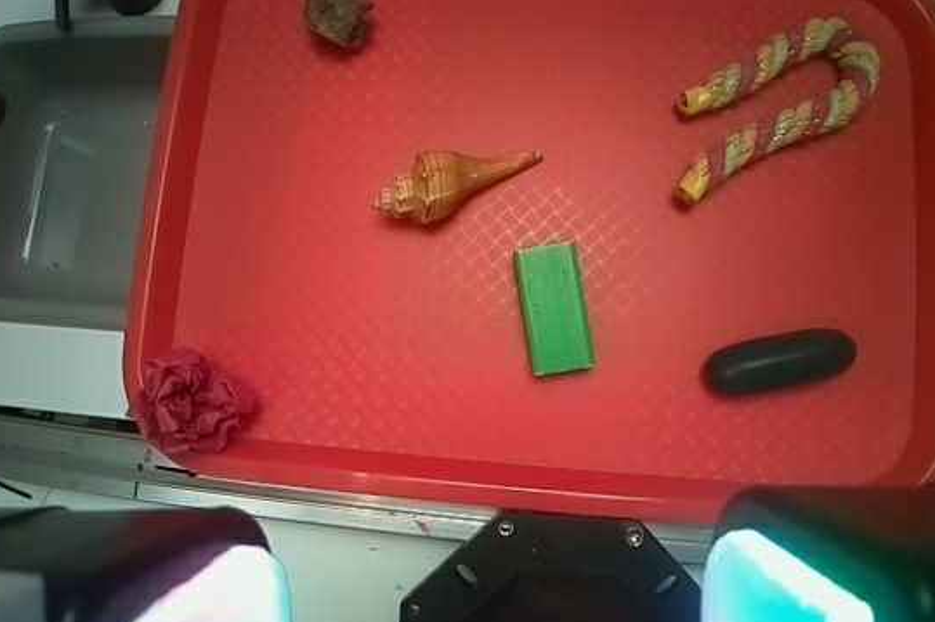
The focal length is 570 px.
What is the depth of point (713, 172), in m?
0.28
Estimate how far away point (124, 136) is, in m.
0.31
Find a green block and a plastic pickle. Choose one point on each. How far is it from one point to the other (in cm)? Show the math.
Green block: at (554, 309), depth ~ 27.4 cm
Plastic pickle: at (779, 361), depth ~ 26.5 cm
Offset in the image plane ~ 10.8 cm
Depth offset = 27.4 - 26.5 = 0.9 cm
Total distance = sqrt(offset in the image plane**2 + depth offset**2) = sqrt(10.8**2 + 0.9**2) = 10.8 cm
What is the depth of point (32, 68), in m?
0.31
